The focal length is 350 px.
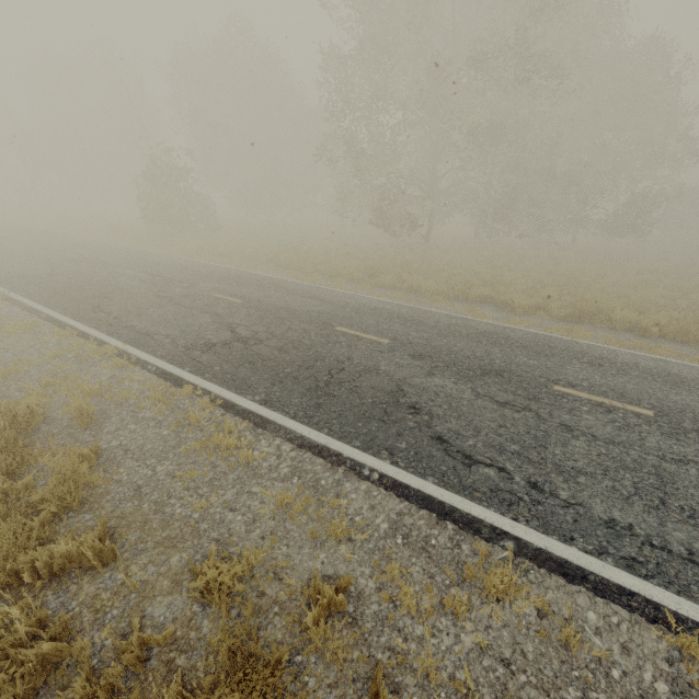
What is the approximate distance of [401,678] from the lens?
275 cm

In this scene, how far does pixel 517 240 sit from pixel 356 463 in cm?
3009

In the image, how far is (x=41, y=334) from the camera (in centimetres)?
841

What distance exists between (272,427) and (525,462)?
12.0ft

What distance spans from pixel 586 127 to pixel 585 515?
1233 inches

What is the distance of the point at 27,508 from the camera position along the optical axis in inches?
144

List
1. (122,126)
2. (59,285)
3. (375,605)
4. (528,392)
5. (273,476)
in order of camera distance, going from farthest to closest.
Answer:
(122,126)
(59,285)
(528,392)
(273,476)
(375,605)

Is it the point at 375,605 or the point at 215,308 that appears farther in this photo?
the point at 215,308

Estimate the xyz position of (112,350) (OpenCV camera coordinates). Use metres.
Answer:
(-5.08, 0.01, 7.52)

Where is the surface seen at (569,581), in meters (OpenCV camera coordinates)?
(2.17, 2.29, 3.47)

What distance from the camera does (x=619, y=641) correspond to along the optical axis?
3030mm

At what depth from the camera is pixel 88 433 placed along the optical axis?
5.24 m

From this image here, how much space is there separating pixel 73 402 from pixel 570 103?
32.8 metres

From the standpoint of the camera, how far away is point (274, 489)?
4430 millimetres

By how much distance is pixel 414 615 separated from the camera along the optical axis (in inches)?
124

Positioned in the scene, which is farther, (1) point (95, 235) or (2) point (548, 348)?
(1) point (95, 235)

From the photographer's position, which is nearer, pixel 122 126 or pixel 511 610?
pixel 511 610

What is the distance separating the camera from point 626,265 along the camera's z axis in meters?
20.0

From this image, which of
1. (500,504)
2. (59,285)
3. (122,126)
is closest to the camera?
(500,504)
